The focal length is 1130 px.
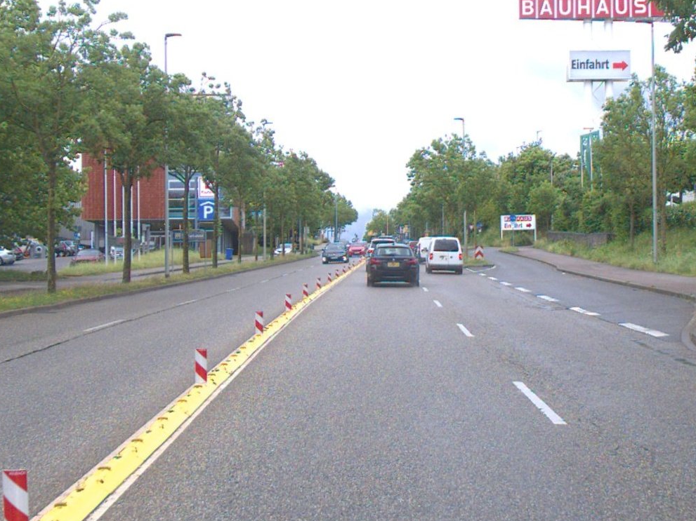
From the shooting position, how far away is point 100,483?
6.86 meters

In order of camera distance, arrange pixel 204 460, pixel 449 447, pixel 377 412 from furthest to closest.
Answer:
pixel 377 412
pixel 449 447
pixel 204 460

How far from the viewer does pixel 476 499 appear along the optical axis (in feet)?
22.7

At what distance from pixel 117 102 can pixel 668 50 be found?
2122 cm

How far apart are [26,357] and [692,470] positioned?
1070 cm

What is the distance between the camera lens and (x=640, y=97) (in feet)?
168

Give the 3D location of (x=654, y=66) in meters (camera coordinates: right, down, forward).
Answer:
(14.18, -8.54, 51.85)

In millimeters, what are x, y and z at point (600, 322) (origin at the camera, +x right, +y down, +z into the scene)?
(5052, 1196, 22636)

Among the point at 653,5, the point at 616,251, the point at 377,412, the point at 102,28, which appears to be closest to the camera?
the point at 377,412

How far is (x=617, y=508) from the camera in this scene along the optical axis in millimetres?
6659

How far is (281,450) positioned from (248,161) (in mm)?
55529

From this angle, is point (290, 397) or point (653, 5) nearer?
point (290, 397)

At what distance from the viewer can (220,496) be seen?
696cm

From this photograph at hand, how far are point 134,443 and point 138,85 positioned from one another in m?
33.2

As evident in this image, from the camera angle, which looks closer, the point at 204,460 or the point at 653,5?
the point at 204,460

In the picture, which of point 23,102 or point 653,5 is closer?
point 653,5

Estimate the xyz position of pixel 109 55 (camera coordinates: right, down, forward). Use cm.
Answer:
(-729, -597, 3472)

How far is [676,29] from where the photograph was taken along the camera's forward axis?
49.6ft

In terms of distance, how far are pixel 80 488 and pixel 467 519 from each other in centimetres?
239

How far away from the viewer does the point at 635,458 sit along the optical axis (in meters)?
8.25

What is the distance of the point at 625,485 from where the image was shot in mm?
7353

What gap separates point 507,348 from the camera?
16.9 meters

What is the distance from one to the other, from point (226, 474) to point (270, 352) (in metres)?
8.06
